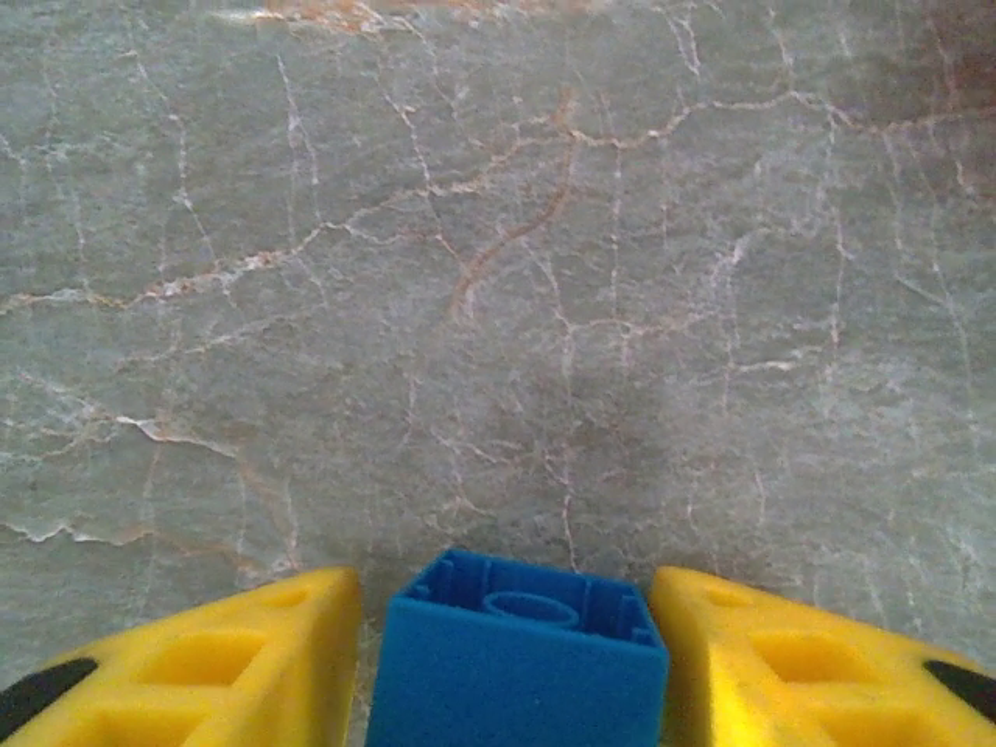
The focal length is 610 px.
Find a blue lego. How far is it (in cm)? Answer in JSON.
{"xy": [506, 652], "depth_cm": 6.6}
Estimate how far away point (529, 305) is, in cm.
10.3
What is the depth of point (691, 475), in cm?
9.7
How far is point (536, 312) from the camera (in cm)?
10.3
